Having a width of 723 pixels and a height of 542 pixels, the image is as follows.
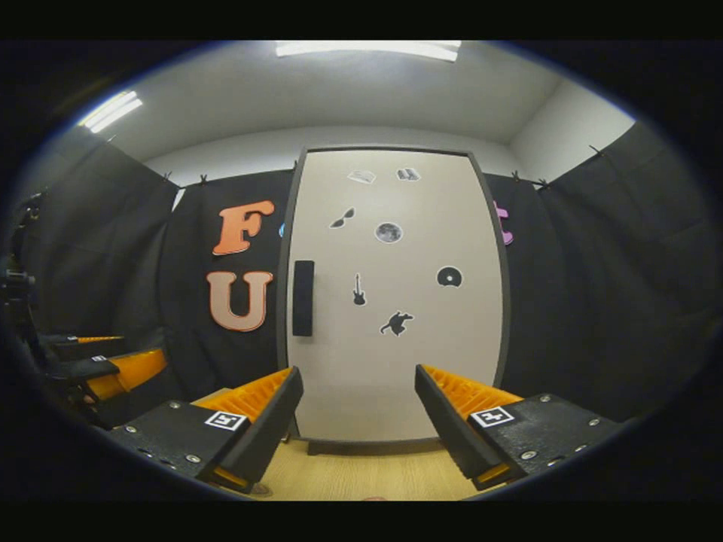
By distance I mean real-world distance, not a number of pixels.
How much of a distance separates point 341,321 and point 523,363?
37.62 inches

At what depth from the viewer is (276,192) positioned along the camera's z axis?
1061 millimetres

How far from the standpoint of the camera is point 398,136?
66.50 inches

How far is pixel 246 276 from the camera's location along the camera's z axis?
1.000 meters

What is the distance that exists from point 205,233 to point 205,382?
87.3 cm

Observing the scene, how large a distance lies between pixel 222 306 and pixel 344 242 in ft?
2.938

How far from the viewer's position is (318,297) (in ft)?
1.220

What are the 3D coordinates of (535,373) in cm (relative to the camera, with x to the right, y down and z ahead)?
(81.3, 52.9, 79.0)

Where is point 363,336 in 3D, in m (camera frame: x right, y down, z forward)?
(0.003, 0.114, 0.358)

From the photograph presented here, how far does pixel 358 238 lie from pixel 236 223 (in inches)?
35.64

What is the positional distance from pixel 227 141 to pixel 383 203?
6.821ft

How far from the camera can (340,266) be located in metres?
0.382

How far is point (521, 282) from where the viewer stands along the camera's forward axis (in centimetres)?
88.8

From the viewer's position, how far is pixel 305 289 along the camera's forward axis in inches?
14.15

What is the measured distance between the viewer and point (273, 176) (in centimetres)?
108.1

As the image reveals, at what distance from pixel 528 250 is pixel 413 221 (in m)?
0.866

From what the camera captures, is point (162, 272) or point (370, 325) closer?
point (370, 325)

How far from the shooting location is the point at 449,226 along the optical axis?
0.386 meters

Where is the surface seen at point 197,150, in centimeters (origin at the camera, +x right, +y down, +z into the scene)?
(-149.7, -128.8, 155.1)

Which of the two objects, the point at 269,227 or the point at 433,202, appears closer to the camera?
the point at 433,202

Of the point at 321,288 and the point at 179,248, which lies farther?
the point at 179,248
